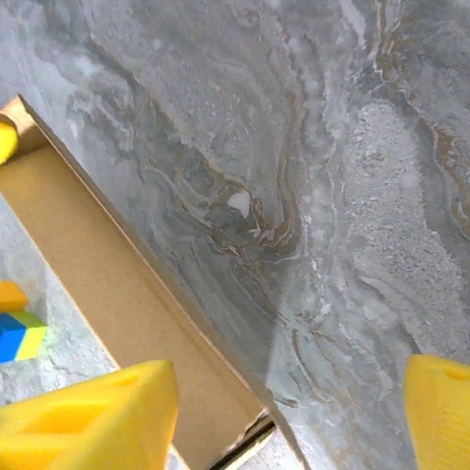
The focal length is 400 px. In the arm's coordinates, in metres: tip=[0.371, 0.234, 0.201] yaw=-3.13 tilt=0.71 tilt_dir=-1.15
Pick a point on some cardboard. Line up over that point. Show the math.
Cardboard: at (130, 301)
Spot straight below the gripper: (378, 329)
Gap right in the image: about -0.101 m
Gap up in the image: about 0.020 m
Image right, in the arm's axes = (cos(yaw), sin(yaw)) = (cos(-3.13), sin(-3.13)) = (-1.000, -0.012)
Image up, in the arm's axes = (-sin(yaw), cos(yaw)) = (0.012, -1.000)
Move = gap right * image right + gap up * image up = -0.101 * (-1.000, -0.012) + 0.020 * (0.012, -1.000) = (0.101, -0.019) m
Target = tip + move = (0.371, 0.234) + (0.101, -0.019) = (0.472, 0.215) m
Distance to move = sqrt(0.101^2 + (-0.019)^2) = 0.103 m
Lined up already (within 0.02 m)? 0.103 >= 0.02, so no
